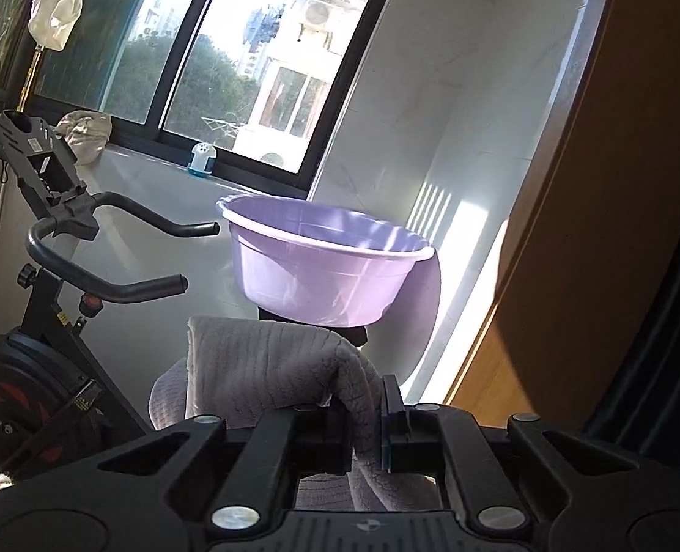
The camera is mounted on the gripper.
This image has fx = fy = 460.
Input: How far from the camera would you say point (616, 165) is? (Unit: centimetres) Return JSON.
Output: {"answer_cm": 52.2}
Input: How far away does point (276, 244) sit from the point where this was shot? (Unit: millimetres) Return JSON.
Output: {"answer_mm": 731}
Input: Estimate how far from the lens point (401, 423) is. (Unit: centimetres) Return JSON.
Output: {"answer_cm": 10.5}
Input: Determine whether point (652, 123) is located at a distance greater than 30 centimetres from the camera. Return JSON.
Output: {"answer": true}
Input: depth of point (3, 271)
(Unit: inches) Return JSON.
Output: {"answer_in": 43.0}
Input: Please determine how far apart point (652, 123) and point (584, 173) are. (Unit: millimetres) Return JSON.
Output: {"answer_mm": 146}
